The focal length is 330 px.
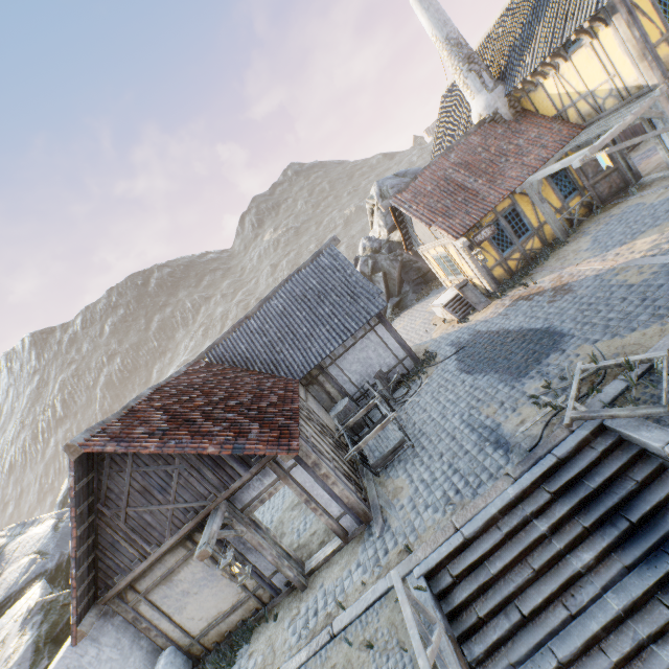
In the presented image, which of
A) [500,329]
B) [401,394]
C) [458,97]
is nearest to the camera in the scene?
[500,329]

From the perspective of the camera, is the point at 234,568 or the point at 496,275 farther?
the point at 496,275

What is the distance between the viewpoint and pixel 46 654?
29.8ft

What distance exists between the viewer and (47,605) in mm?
10461

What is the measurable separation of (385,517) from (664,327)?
23.8 feet

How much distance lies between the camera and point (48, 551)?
50.3ft

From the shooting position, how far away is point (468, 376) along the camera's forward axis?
10.4m

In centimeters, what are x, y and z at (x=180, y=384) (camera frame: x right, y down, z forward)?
(-484, 156, 1049)

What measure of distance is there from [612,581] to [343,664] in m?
4.61

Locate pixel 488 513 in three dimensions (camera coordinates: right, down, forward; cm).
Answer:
(287, 333, 622)

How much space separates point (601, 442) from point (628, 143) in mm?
9922

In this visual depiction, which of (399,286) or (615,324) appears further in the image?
(399,286)

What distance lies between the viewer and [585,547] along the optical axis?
5438mm

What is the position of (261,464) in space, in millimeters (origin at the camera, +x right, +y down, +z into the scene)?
(-1610, 2885, 7414)

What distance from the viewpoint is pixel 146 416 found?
311 inches

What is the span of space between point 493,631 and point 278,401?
21.5 ft

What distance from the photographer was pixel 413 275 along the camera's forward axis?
21.9 m

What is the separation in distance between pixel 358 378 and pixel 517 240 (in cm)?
853

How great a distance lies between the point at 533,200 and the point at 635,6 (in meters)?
5.55

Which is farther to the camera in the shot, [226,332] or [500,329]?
[226,332]

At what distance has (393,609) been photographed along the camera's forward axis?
6035 millimetres

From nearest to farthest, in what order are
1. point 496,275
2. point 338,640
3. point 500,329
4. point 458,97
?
point 338,640 → point 500,329 → point 496,275 → point 458,97

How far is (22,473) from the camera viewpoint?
7838cm
